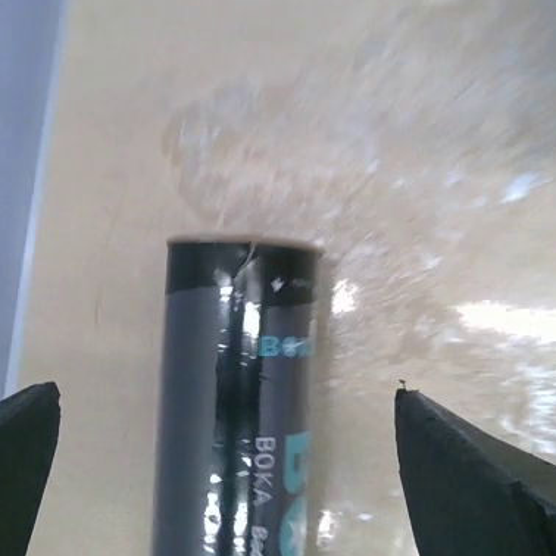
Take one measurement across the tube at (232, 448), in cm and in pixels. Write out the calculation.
Actual size: about 6.1 cm
Edge pixels: (158, 444), (305, 452)
Apparent size = sqrt((305 - 158)^2 + (452 - 444)^2) = 147 px
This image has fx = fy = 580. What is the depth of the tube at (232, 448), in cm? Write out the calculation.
Distance from the camera = focal length * actual size / apparent size = 580 * 6.1 / 147 = 24.1 cm
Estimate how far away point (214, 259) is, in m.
0.228
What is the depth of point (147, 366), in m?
0.301
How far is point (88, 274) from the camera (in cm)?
31.1
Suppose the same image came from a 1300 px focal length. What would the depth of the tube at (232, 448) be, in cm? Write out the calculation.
Distance from the camera = focal length * actual size / apparent size = 1300 * 6.1 / 147 = 53.9 cm
